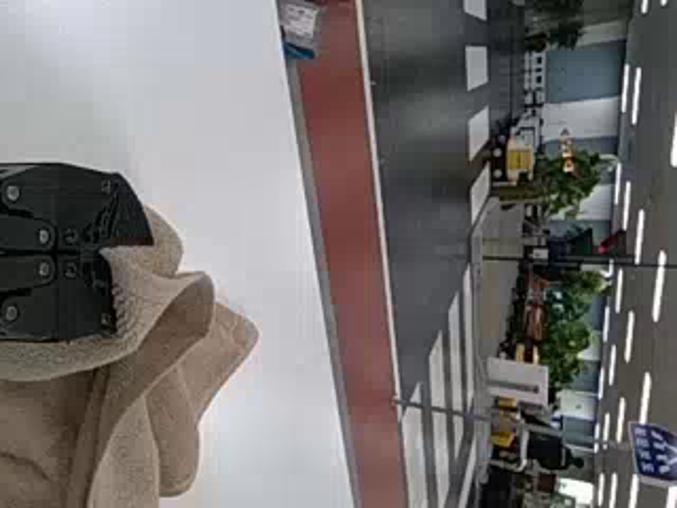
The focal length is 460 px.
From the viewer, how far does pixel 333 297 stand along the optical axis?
100.13 inches

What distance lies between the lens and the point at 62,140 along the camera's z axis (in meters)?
0.283

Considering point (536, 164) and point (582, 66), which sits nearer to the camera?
point (536, 164)

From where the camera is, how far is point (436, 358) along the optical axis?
193.76 inches

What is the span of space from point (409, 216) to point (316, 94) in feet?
5.941

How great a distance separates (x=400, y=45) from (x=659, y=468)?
3.203m

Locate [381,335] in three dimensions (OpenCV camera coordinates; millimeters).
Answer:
(302, 584, 3325)

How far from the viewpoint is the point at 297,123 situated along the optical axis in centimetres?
212.6

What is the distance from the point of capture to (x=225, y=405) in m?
0.437

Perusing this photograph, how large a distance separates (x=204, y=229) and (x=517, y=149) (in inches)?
338.56

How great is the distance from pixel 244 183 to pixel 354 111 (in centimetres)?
242.0

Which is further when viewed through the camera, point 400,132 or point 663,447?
point 400,132

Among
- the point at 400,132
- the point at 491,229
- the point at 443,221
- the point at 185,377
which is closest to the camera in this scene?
the point at 185,377

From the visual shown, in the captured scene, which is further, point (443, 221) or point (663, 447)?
point (443, 221)

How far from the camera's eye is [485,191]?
26.212 ft

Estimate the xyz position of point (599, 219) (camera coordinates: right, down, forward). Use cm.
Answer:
(697.1, -94.0, 1275.6)

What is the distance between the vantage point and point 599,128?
13702 millimetres

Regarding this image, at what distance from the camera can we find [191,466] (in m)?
0.344

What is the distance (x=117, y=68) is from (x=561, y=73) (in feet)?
51.095

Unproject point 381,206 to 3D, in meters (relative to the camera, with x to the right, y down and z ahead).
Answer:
(0.295, -0.334, 3.242)

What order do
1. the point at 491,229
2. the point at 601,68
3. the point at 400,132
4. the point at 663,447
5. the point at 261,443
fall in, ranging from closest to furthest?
the point at 261,443, the point at 663,447, the point at 400,132, the point at 491,229, the point at 601,68

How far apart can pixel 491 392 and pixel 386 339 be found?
16.102ft

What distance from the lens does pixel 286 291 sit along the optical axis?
21.01 inches
